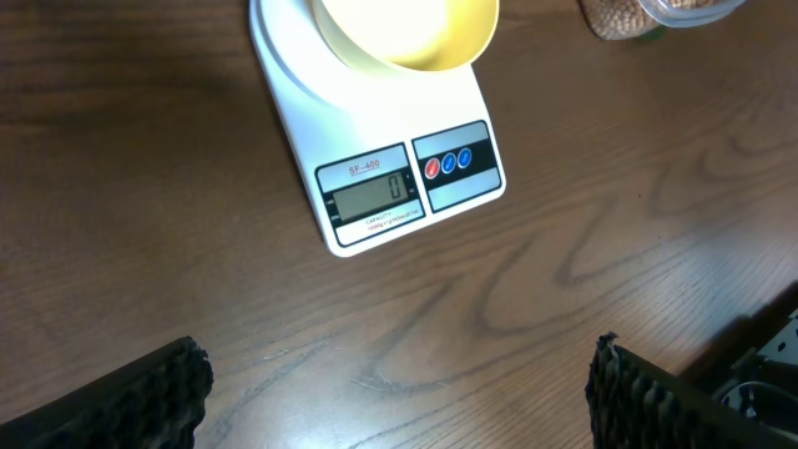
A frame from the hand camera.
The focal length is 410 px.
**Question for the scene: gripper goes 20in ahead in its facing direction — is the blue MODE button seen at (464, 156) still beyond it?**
nope

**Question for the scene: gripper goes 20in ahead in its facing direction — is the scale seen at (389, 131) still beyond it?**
nope

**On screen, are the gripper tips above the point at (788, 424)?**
yep

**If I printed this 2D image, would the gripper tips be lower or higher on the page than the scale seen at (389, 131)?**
lower

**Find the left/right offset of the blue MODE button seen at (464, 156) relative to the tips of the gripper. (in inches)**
1.8in right

